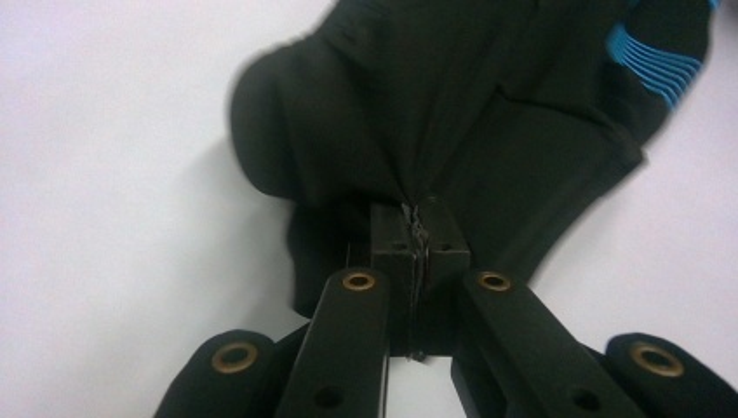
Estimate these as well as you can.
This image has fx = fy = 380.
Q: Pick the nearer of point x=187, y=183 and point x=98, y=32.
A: point x=187, y=183
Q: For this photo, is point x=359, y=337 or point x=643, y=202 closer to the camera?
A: point x=359, y=337
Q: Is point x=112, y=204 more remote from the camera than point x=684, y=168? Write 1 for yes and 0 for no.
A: 0
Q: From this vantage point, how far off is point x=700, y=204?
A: 21.4 centimetres
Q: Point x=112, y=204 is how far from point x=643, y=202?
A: 27.8 centimetres
